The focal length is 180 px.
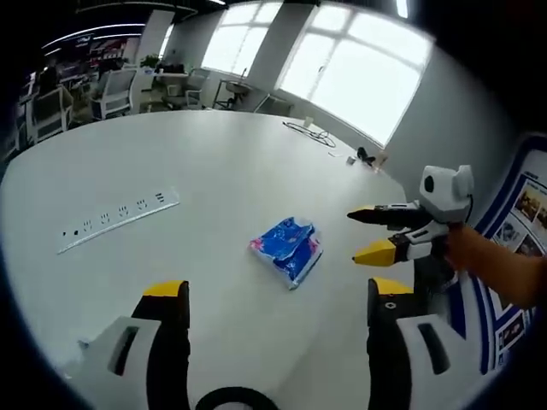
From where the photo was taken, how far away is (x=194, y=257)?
0.249 meters

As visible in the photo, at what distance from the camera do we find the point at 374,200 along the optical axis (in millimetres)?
750

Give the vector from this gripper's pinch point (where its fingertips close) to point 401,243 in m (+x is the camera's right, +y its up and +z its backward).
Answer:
(0.135, 0.006, -0.035)

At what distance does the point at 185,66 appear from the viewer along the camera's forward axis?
2.321 meters

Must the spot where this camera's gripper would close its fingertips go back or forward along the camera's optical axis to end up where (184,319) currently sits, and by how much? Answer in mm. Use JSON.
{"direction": "back", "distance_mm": 54}

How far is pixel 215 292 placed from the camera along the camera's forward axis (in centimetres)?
22.2

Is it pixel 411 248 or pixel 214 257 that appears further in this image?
pixel 214 257

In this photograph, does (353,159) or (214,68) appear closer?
(353,159)

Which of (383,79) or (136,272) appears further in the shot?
(383,79)

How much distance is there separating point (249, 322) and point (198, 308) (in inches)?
2.86

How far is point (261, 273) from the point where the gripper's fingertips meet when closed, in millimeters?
168

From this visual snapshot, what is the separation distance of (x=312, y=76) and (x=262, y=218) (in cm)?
242.3

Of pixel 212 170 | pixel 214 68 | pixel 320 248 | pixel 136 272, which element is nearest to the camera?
pixel 136 272

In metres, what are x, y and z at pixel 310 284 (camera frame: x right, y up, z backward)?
(0.057, -0.144, -0.296)

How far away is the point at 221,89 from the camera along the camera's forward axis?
2.548 meters

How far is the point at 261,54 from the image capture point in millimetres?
2153

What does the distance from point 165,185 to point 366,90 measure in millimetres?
2288

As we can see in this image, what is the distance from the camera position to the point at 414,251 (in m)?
0.155

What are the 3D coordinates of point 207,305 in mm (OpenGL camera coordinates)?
(-97, -139, -202)

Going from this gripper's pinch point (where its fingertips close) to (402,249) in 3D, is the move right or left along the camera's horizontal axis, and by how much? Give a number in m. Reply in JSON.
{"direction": "right", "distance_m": 0.137}

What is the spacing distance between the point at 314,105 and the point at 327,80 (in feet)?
1.343

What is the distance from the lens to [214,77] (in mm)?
2774

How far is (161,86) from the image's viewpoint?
3465 millimetres

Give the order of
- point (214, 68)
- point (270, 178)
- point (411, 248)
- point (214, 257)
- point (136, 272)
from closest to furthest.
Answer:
1. point (411, 248)
2. point (136, 272)
3. point (214, 257)
4. point (270, 178)
5. point (214, 68)

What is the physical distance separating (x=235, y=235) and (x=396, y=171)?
205.4cm

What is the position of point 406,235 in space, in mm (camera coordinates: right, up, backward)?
(151, -38, -171)

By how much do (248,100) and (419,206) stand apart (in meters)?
1.513
